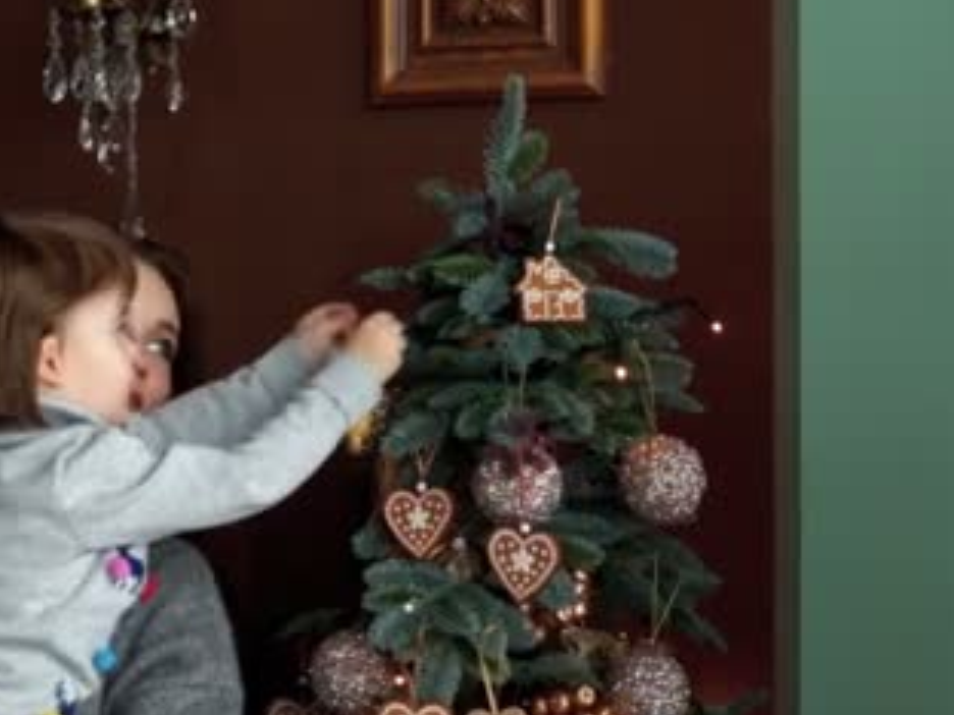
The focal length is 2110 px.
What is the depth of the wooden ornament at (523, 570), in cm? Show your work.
Edge pixels: (521, 528), (521, 604)
Real size: about 7.9 cm
Size in pixels = 604 - 528 = 76 px
Depth = focal length * real size / size in pixels = 2110 * 7.9 / 76 = 219.3 cm
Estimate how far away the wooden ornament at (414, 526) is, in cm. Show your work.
Edge pixels: (381, 511), (455, 511)
Real size: about 7.8 cm
Size in pixels = 455 - 381 = 74 px
Depth = focal length * real size / size in pixels = 2110 * 7.8 / 74 = 222.4 cm
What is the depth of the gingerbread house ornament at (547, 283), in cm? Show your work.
Edge pixels: (515, 288), (587, 288)
Real size: about 7.6 cm
Size in pixels = 587 - 515 = 72 px
Depth = focal length * real size / size in pixels = 2110 * 7.6 / 72 = 222.7 cm
